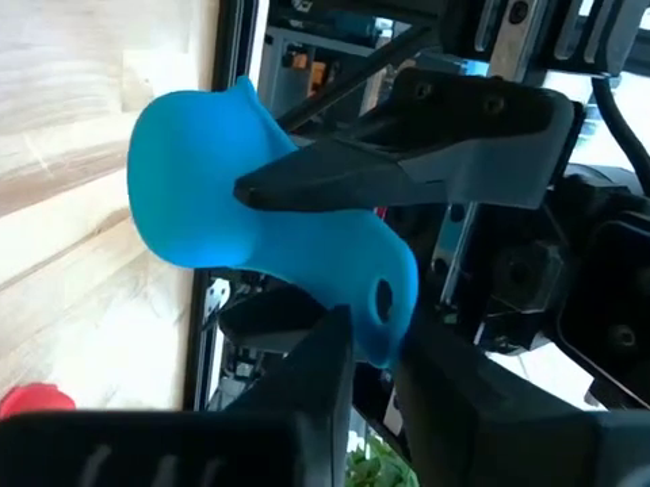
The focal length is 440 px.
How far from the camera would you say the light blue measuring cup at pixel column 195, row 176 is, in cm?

Maybe 11.6 centimetres.

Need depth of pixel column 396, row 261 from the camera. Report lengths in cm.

I'd say 9.8 centimetres.

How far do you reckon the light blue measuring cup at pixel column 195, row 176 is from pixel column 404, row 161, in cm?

5.5 centimetres or so.

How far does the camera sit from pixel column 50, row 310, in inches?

Around 12.4 inches.

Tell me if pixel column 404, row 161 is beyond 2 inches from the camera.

yep

